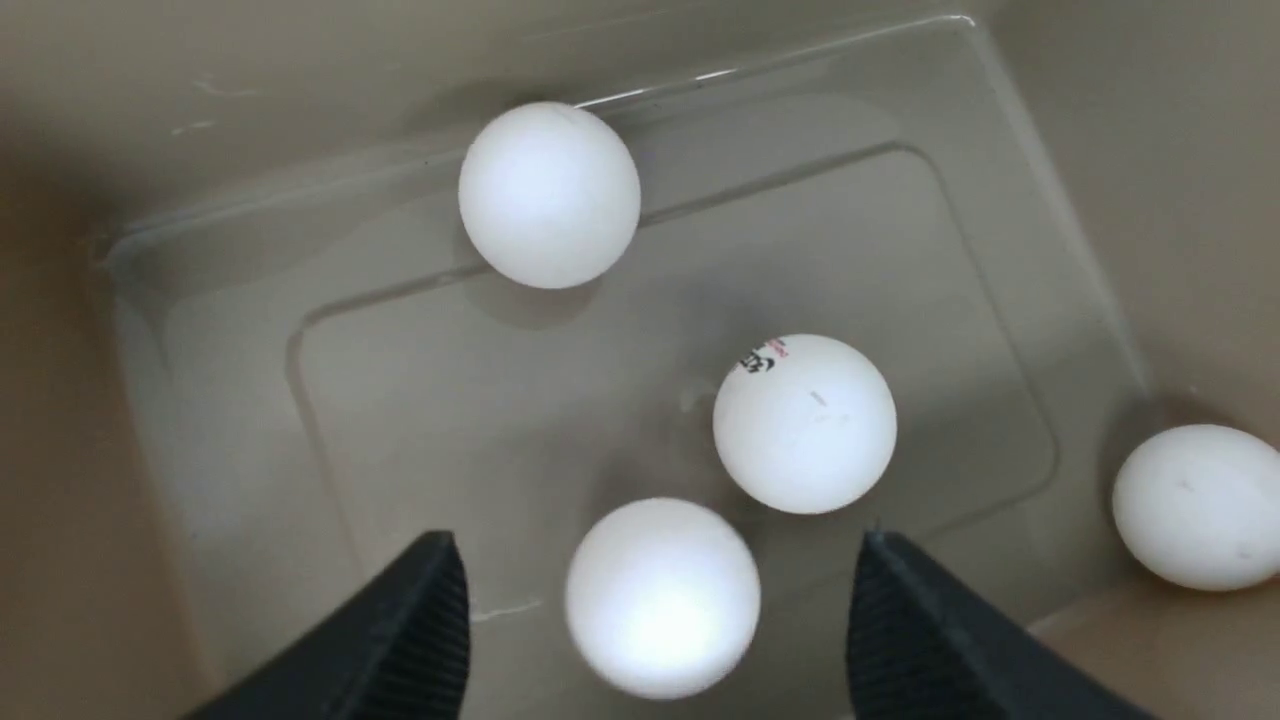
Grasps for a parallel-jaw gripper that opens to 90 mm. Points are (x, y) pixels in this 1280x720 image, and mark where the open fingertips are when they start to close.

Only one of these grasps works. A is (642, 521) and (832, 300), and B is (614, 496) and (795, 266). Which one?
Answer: A

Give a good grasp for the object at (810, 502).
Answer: [[729, 314], [831, 554]]

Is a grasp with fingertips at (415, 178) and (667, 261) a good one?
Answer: Yes

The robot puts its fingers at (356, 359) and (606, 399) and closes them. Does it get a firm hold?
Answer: No

